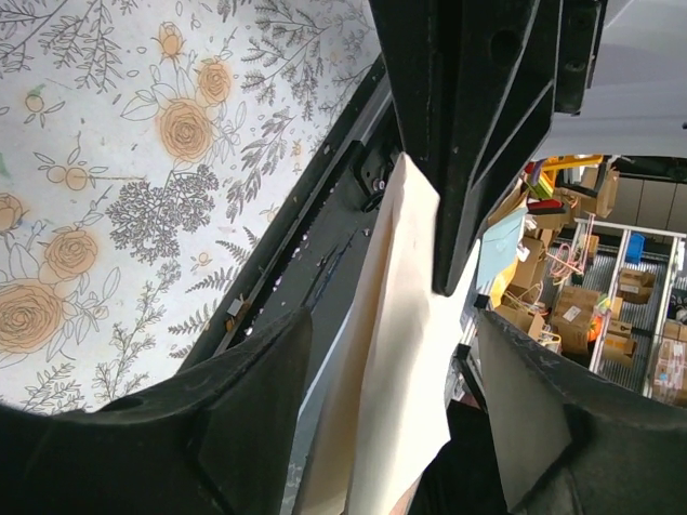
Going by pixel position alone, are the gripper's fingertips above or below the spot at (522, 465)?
above
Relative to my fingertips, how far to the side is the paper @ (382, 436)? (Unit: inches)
left by 0.1
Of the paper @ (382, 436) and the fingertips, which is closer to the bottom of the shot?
the paper @ (382, 436)
